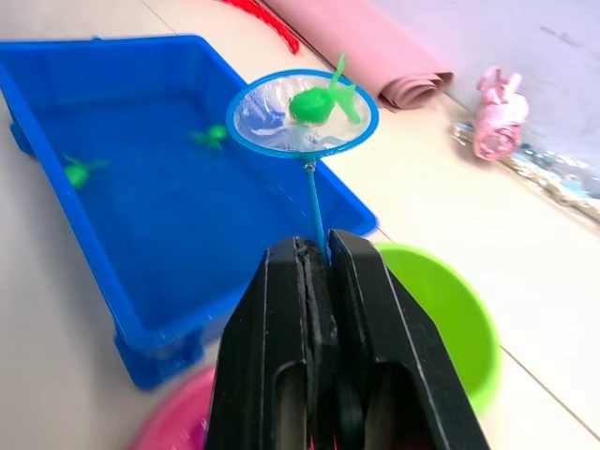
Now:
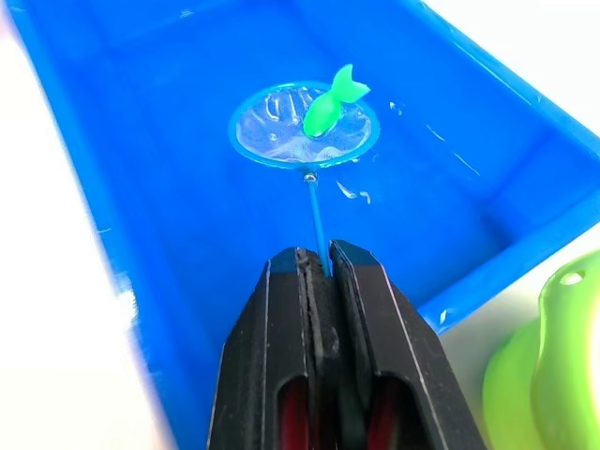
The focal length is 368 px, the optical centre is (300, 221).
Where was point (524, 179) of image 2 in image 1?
hidden
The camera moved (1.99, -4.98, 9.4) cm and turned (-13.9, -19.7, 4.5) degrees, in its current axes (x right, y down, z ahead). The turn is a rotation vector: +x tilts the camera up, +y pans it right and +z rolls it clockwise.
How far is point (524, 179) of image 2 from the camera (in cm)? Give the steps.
Match in image 1: hidden, so can't triangulate
Estimated depth: about 18.2 cm
